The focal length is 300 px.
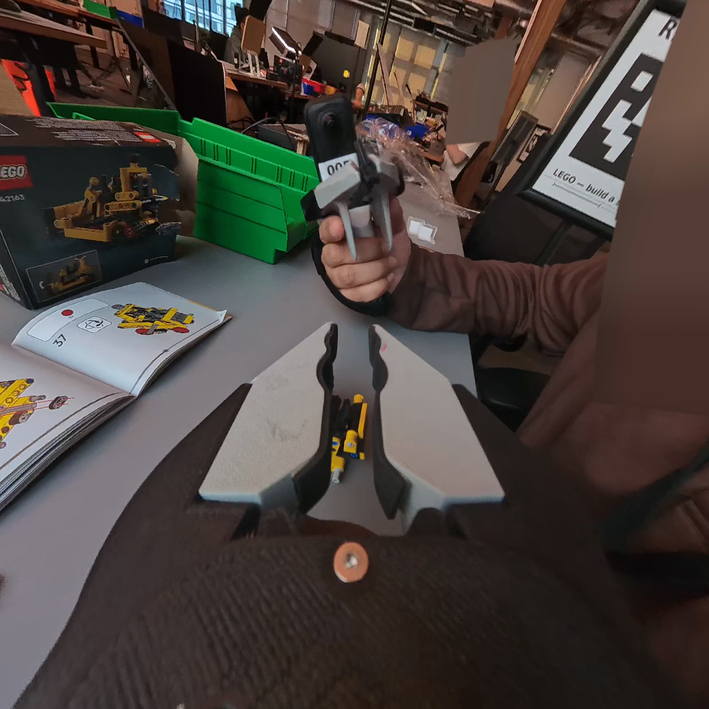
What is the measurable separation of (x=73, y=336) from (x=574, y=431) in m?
0.411

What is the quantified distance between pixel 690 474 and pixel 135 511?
281mm

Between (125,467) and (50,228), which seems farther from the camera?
(50,228)

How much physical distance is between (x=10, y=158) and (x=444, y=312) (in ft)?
1.236

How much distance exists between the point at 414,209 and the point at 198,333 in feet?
2.145

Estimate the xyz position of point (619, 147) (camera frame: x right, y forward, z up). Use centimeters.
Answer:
(48.5, 54.4, 37.9)

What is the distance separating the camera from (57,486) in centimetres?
16.1

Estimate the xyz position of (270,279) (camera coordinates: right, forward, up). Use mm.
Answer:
(-106, 375, 94)

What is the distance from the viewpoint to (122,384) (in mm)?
212

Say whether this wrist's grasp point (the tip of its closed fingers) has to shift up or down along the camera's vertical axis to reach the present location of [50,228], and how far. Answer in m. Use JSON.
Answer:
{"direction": "up", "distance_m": 0.080}

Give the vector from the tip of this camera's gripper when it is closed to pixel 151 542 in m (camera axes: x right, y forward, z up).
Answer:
(-0.038, -0.096, -0.050)

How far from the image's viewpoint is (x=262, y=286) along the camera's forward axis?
357mm

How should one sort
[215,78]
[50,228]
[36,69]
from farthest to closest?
[36,69], [215,78], [50,228]

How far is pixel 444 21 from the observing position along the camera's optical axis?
492.2 cm

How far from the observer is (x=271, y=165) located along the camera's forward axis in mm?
501

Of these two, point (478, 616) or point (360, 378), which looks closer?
point (478, 616)

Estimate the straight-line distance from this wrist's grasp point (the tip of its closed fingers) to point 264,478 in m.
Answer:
0.097

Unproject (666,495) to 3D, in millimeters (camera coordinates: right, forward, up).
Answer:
(198, 189, -89)

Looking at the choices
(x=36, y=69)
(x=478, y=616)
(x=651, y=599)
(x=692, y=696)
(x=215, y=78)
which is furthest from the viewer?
(x=36, y=69)

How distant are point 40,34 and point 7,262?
6.439 ft

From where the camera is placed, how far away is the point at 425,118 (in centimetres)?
348.4

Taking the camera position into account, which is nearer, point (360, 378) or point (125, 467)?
point (125, 467)

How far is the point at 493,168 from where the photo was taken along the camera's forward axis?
3.182 m

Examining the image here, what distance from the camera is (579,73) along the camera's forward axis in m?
4.895

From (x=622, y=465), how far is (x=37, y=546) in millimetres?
355

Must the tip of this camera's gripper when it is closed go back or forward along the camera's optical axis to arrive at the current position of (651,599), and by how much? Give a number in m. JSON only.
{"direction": "forward", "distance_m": 0.031}

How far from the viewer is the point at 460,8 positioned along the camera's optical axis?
15.630 ft
